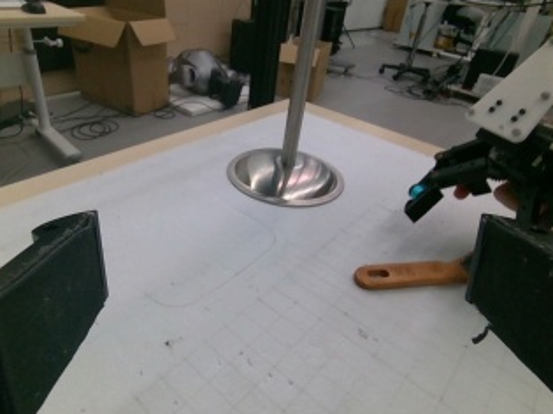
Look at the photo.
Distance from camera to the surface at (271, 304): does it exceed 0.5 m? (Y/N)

N

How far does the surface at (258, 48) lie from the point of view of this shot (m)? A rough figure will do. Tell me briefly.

Approximately 1.6 m.

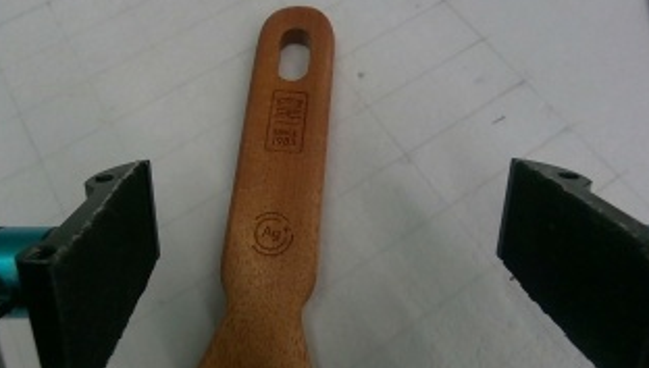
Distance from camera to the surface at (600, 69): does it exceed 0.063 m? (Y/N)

Y

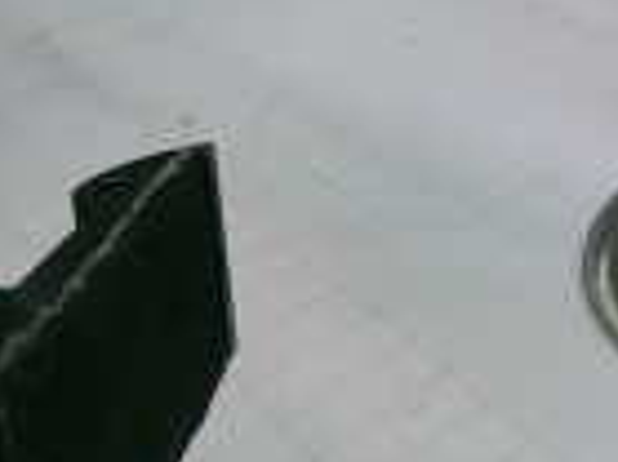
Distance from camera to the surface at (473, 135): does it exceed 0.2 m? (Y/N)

Y

